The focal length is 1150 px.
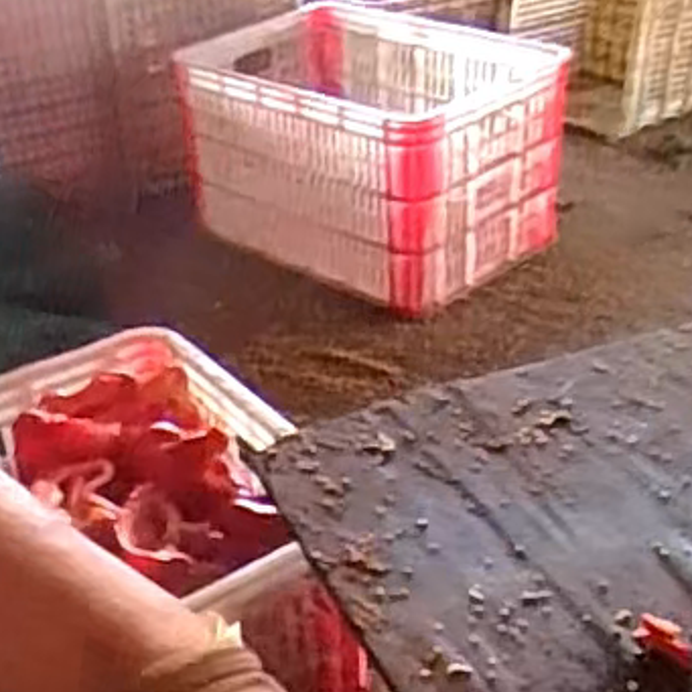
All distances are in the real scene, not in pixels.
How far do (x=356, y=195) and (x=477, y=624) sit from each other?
3.246 ft

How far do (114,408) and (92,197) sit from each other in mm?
939

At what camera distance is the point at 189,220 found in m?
1.783

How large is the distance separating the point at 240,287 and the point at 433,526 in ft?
3.669

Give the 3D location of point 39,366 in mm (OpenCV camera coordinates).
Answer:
(-268, 18, 997)

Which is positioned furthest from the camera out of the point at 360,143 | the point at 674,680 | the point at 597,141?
the point at 597,141

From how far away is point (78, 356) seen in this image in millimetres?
1000

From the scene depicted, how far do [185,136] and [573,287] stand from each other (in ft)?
1.957

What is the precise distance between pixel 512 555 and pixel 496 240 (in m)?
1.010

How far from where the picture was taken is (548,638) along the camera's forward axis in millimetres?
610

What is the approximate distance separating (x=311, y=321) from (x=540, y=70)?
0.469 metres

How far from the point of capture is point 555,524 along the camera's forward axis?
2.258ft

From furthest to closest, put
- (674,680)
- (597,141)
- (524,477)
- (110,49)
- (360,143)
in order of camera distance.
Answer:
1. (597,141)
2. (110,49)
3. (360,143)
4. (524,477)
5. (674,680)

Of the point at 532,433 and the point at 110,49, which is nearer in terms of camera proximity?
the point at 532,433

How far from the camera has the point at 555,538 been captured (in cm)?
68.0

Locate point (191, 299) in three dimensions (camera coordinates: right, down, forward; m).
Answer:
(-0.240, -0.071, 1.789)

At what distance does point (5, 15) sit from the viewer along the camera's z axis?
1.647 metres

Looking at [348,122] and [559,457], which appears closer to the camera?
[559,457]

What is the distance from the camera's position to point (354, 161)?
1508 mm

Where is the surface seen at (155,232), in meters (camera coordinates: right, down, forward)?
(-0.298, -0.175, 1.808)

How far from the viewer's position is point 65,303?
1799mm

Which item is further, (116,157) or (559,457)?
(116,157)

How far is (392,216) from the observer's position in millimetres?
1534
